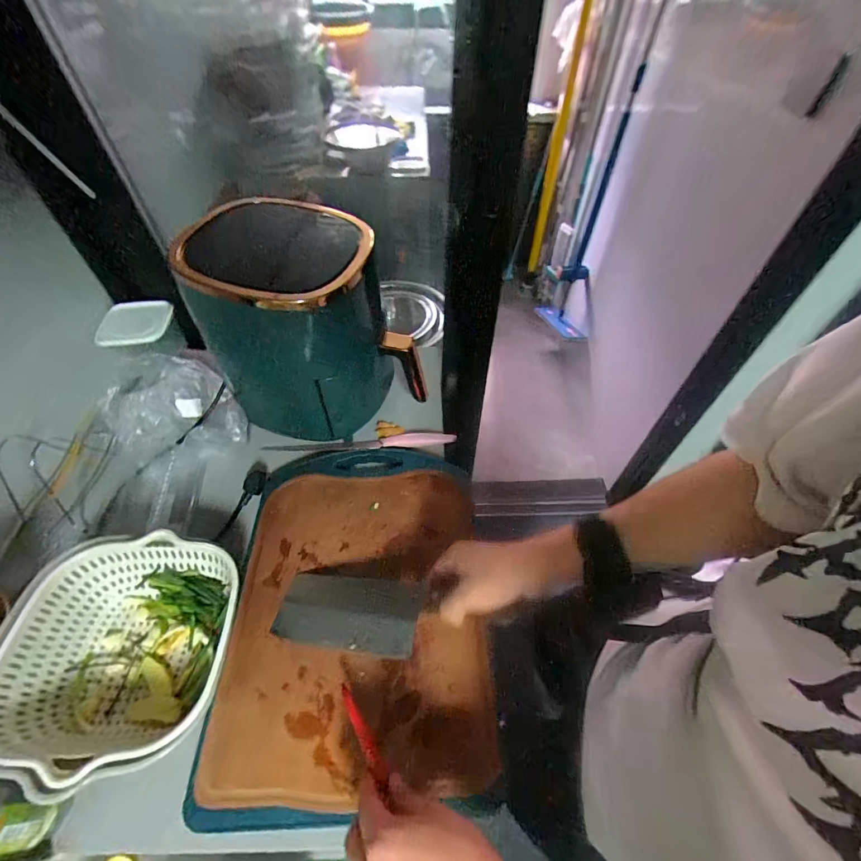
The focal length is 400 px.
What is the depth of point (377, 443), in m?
0.636
